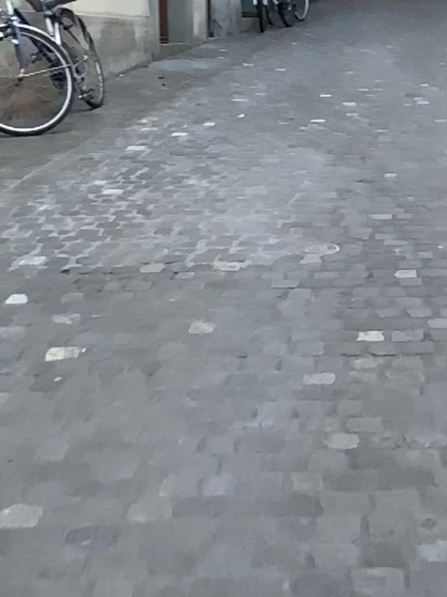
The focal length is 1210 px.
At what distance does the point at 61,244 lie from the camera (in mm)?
4670

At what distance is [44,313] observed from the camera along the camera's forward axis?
391 cm

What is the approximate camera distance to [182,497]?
8.88ft

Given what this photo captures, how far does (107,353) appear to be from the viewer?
3541 mm

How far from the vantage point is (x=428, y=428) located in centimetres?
296

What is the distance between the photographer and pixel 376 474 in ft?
9.05

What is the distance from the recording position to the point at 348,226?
15.4 feet

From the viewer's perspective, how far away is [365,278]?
408 centimetres
